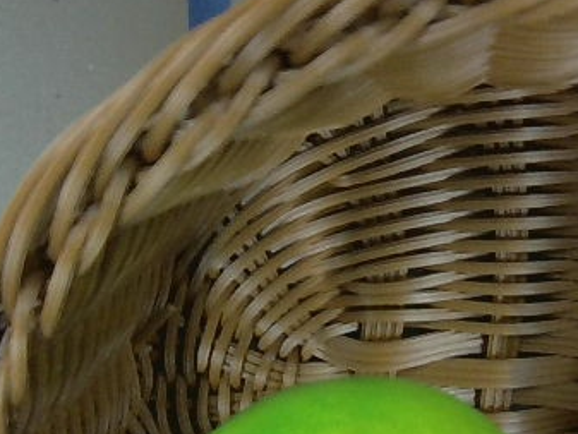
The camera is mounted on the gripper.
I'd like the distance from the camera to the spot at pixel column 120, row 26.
7.4 inches
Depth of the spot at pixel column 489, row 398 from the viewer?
8.1 inches
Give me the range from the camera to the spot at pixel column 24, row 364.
5.3 inches
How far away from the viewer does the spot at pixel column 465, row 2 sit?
5.0 inches
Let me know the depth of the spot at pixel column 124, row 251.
5.9 inches
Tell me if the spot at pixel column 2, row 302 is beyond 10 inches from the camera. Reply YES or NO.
NO
